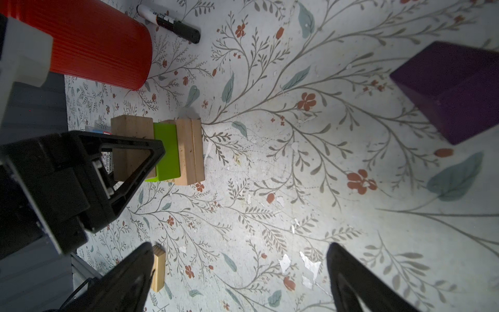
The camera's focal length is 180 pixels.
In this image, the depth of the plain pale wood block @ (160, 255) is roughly 11.0 inches.
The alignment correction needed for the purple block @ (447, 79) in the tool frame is 4.4 inches to the right and 3.1 inches up.
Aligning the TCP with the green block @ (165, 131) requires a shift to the left.
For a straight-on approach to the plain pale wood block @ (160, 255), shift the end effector 5.0 inches to the left and 6.9 inches down.
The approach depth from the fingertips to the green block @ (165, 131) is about 4.9 inches.
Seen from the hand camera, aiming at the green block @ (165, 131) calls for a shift up.
